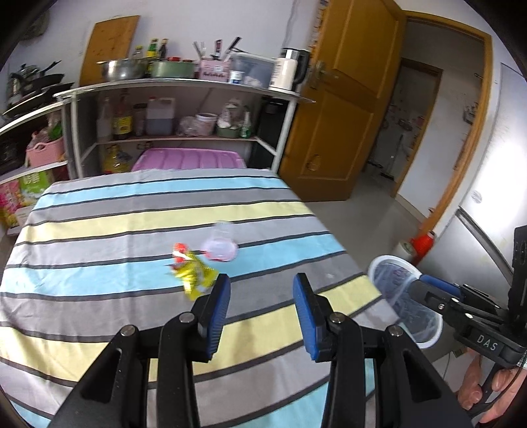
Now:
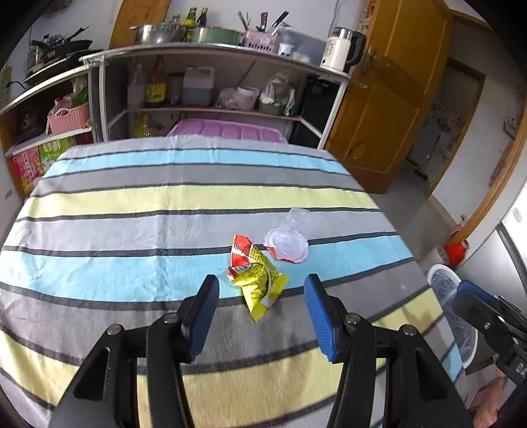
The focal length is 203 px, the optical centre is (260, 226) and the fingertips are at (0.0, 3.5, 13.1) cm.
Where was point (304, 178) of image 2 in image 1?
[240, 197]
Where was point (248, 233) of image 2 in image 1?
[189, 243]
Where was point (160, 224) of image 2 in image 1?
[129, 241]
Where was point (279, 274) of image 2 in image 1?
[211, 269]
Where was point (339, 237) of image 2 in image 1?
[266, 240]
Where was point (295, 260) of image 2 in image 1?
[225, 259]
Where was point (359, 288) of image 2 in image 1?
[280, 279]
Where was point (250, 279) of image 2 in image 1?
[186, 271]
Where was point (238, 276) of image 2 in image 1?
[179, 270]
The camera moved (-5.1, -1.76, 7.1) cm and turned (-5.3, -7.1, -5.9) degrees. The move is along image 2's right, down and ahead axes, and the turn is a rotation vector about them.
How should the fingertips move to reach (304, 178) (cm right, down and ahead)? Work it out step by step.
In image 1: (240, 197)
Lens distortion: small
Corrected for the turn = (240, 197) rotated by (5.3, 7.1, 5.9) degrees = (269, 177)
Disparity in x = 269 - 304 = -35 px
Pixels from centre = 269 - 260 = 9 px
Depth = (focal length * move right - pixels from centre * move ahead) / disparity = (203 * (-5.1) - 9 * 7.1) / (-35) = (-1035.3 - 63.9) / (-35) = -1099.2 / (-35) = 31.4 cm
Right of the camera ~ 7.0 cm
Down from the camera ~ -7.6 cm
Offset = (right, down, depth) - fingertips = (7.0, -7.6, 31.4) - (0.0, 3.5, 13.1) = (7.0, -11.1, 18.3) cm
Is that point where the fingertips would close? no
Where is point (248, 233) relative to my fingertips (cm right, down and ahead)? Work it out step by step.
In image 1: (189, 243)
Lens distortion: too large to triangulate
Estimated depth ~ 20.7 cm
Right of the camera = (x - centre x) * depth / focal length = (248 - 260) * 20.7 / 203 = -1.2 cm
Down from the camera = (y - centre y) * depth / focal length = (233 - 226) * 20.7 / 203 = 0.7 cm
Offset = (right, down, depth) - fingertips = (-1.2, 0.7, 20.7) - (0.0, 3.5, 13.1) = (-1.2, -2.8, 7.6) cm
Is that point where the fingertips would close? no
